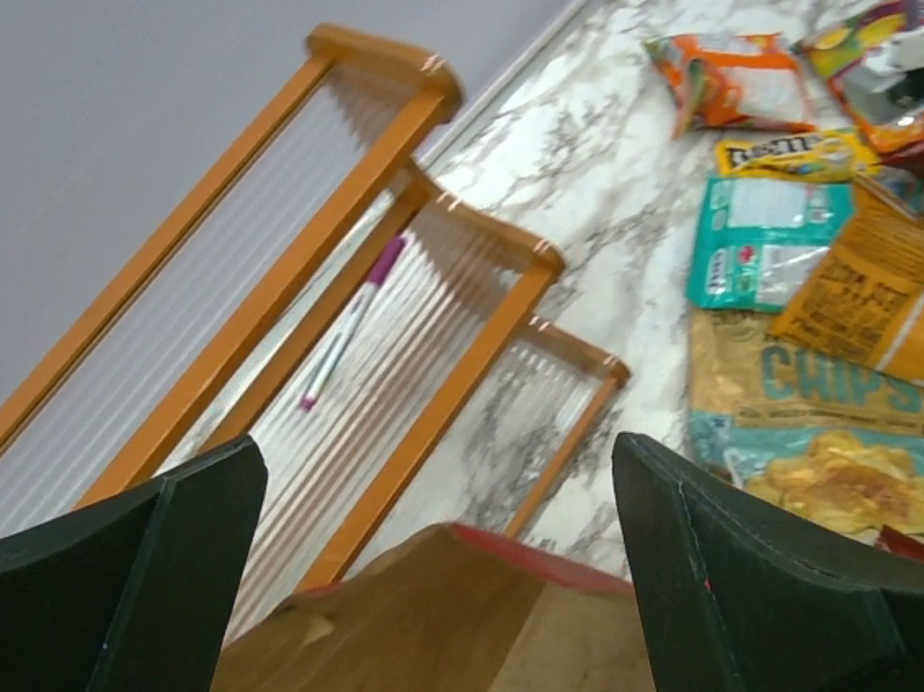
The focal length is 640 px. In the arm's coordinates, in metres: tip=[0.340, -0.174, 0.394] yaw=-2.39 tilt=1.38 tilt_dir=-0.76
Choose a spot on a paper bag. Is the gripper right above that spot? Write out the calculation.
Paper bag: at (474, 642)
Going straight down, the gripper lands at: (531, 555)
Offset right in the picture ≈ -0.083 m
Offset up in the picture ≈ -0.010 m
Picture right, in the arm's axes = (cos(yaw), sin(yaw)) = (cos(-2.39), sin(-2.39)) = (-0.731, -0.683)
Picture up, in the arm's axes = (-sin(yaw), cos(yaw)) = (0.683, -0.731)
Move = offset right · picture right + offset up · picture up = -0.083 · (-0.731, -0.683) + (-0.010) · (0.683, -0.731) = (0.054, 0.064) m
Target = tip + move = (0.340, -0.174) + (0.054, 0.064) = (0.394, -0.110) m
Distance to move = √(0.054² + 0.064²) = 0.084 m
Lined up (within 0.02 m)? 0.084 ≥ 0.02, so no
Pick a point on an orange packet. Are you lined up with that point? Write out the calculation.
Orange packet: at (892, 302)
Going straight down, the gripper lands at: (531, 555)
Offset right in the picture ≈ 0.237 m
Offset up in the picture ≈ 0.201 m
Picture right, in the arm's axes = (cos(yaw), sin(yaw)) = (cos(-2.39), sin(-2.39)) = (-0.731, -0.683)
Picture up, in the arm's axes = (-sin(yaw), cos(yaw)) = (0.683, -0.731)
Move = offset right · picture right + offset up · picture up = 0.237 · (-0.731, -0.683) + 0.201 · (0.683, -0.731) = (-0.036, -0.309) m
Target = tip + move = (0.340, -0.174) + (-0.036, -0.309) = (0.304, -0.483) m
Distance to move = √((-0.036)² + (-0.309)²) = 0.311 m
Lined up (within 0.02 m)? 0.311 ≥ 0.02, so no
